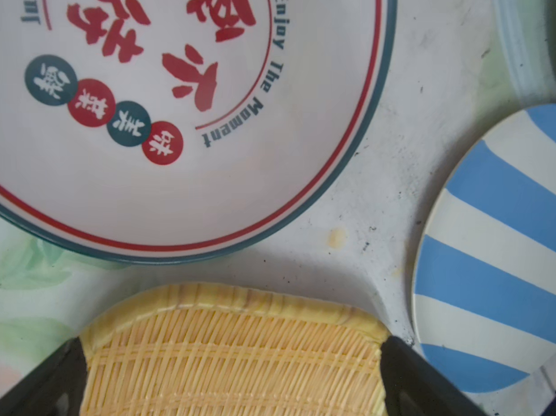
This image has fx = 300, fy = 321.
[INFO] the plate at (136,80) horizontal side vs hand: Left
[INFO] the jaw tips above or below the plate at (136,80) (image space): Below
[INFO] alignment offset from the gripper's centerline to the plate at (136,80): Left 4.1 centimeters, then up 6.7 centimeters
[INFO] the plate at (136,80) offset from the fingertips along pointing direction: 7.5 centimeters
